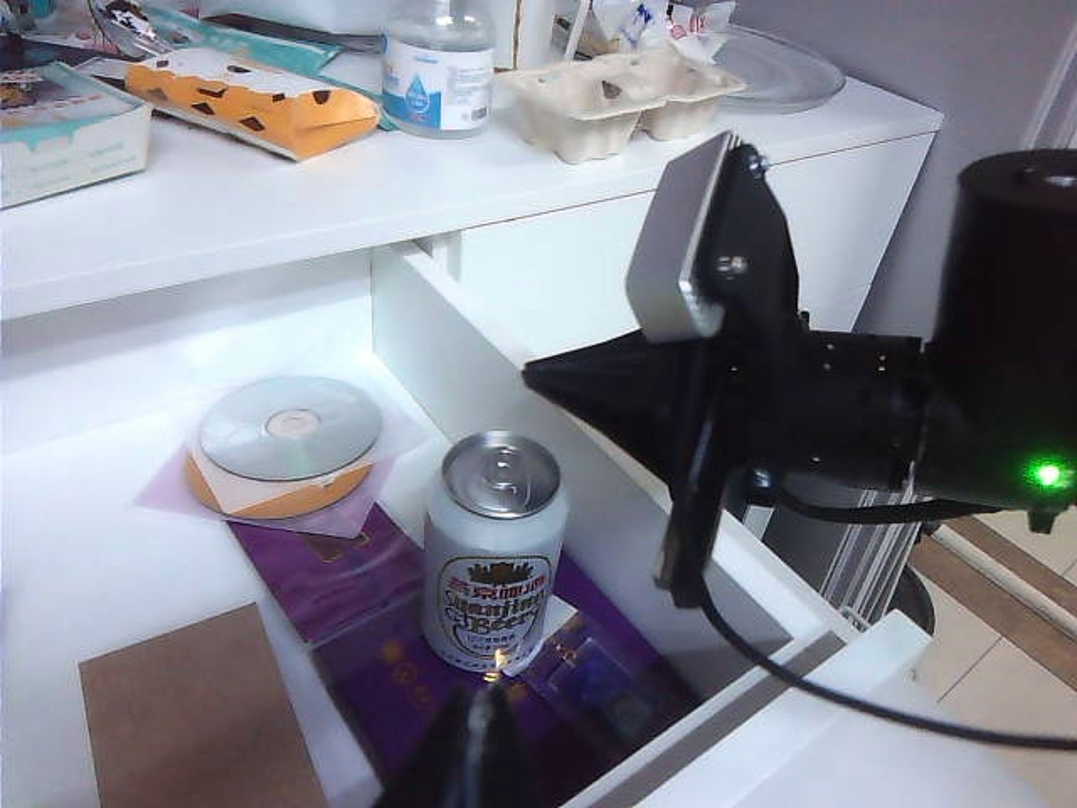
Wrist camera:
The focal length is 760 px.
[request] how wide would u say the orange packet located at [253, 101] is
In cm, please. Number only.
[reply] 5.3
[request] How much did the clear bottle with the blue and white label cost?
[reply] I can't tell that from the photo.
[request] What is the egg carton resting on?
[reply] The white countertop.
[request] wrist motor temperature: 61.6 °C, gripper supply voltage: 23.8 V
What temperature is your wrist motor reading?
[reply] 61.6 °C.
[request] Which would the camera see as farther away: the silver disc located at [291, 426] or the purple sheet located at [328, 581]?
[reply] silver disc
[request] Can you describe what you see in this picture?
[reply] An open white drawer holds a drink can, discs, purple items and a brown board, with a cluttered white countertop above it and black robotic parts in the foreground.
